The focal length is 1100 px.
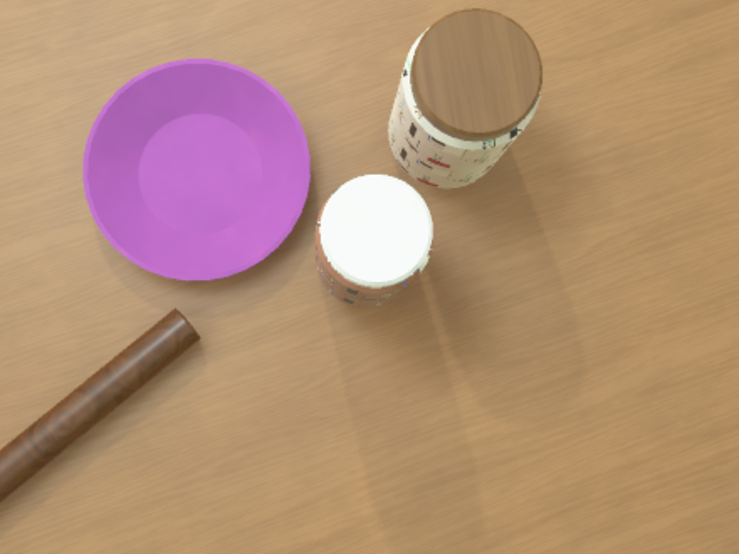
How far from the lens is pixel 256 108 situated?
2.276 ft

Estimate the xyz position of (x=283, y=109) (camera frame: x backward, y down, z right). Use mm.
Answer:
(-687, -105, -54)

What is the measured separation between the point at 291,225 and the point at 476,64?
17.5 cm

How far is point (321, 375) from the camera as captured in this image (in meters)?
0.695

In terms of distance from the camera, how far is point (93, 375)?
0.671m

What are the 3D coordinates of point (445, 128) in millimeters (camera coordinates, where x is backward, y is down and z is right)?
(-560, -76, 39)

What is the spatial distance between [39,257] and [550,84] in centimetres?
34.7

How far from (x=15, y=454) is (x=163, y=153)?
0.666ft

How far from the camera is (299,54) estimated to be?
71.2 centimetres

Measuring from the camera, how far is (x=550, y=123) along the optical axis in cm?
71.5

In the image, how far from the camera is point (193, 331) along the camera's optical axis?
0.671 meters

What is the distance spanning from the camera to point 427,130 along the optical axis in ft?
1.893

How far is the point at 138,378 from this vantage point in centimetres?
66.7

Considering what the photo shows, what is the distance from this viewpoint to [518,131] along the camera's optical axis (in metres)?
0.579

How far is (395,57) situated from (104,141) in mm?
194

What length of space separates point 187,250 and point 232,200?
1.70 inches

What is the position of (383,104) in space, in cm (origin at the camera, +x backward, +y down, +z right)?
(-71.1, -11.2, 0.9)
